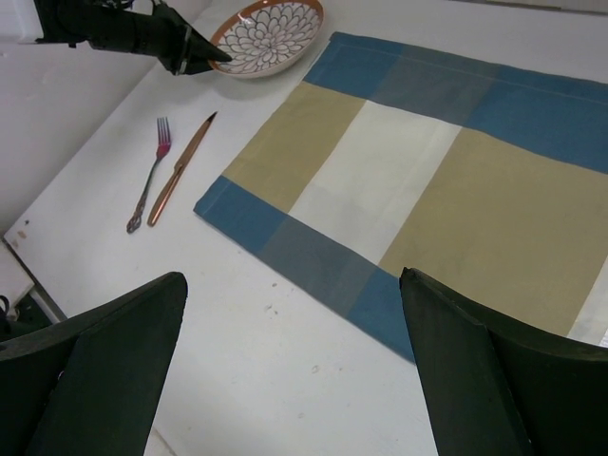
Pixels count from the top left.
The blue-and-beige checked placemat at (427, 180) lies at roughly 17 in from the camera.
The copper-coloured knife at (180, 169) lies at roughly 23 in from the camera.
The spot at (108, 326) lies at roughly 4 in from the camera.
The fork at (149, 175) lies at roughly 24 in from the camera.
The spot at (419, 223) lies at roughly 16 in from the camera.
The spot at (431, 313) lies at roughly 4 in from the camera.
